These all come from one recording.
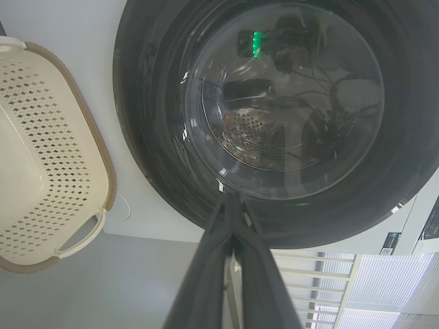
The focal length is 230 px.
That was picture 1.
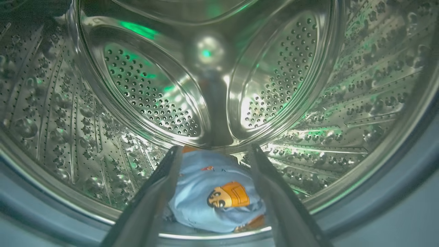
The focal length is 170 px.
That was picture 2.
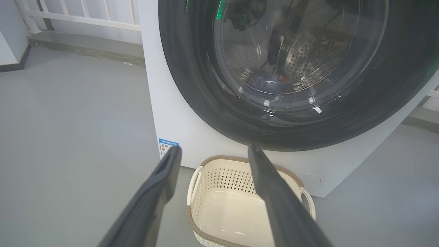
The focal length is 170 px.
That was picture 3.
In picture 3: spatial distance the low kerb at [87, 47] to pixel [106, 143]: 823 millimeters.
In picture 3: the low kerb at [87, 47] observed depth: 1053 millimeters.
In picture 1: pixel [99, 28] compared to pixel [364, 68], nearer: Pixel [364, 68].
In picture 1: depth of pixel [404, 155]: 282 millimeters.
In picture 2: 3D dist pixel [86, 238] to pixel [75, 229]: 12 millimeters.
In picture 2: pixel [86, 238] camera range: 138 millimeters.
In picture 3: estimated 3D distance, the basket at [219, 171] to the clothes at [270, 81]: 305 millimeters.
